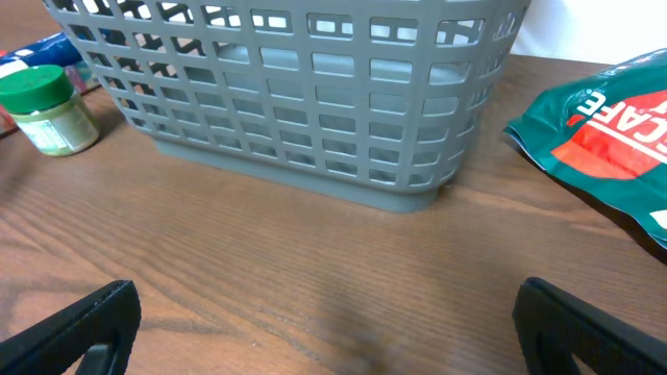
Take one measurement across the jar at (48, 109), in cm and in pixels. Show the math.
Actual size ≈ 6.9 cm
Opposite edges: (20, 128), (76, 92)
Apparent size = √((76 - 20)² + (128 - 92)²) = 67 px
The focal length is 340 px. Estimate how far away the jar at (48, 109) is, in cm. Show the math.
Distance = focal length × actual size / apparent size = 340 × 6.9 / 67 = 35.0 cm
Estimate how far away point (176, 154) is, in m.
0.367
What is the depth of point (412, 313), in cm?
23.4
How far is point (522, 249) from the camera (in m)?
0.268
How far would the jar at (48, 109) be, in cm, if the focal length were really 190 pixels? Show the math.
Distance = focal length × actual size / apparent size = 190 × 6.9 / 67 = 19.6 cm
